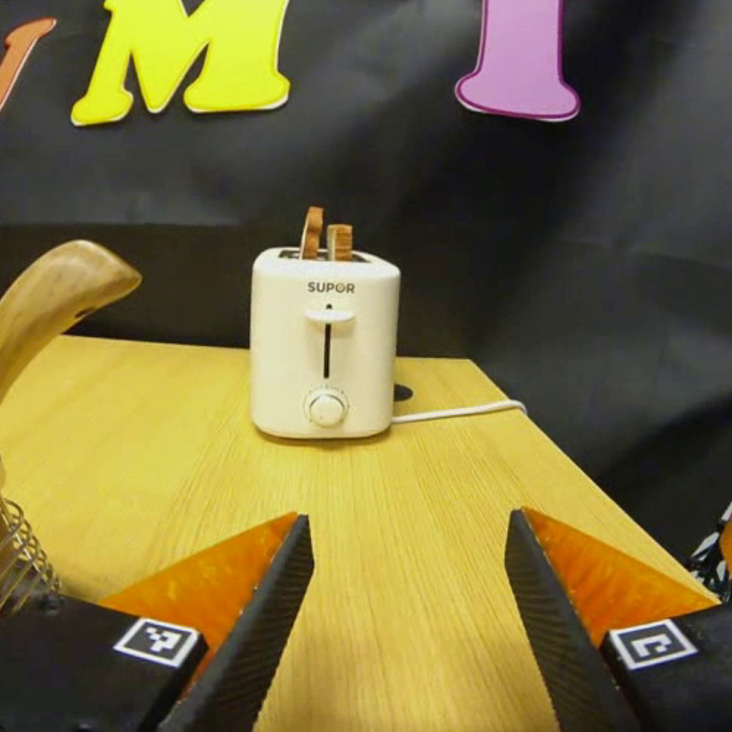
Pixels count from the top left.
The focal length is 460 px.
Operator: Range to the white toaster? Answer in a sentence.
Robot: Relative to the camera, the white toaster sits at a depth of 34.2 centimetres.
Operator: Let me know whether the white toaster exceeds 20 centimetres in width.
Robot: no
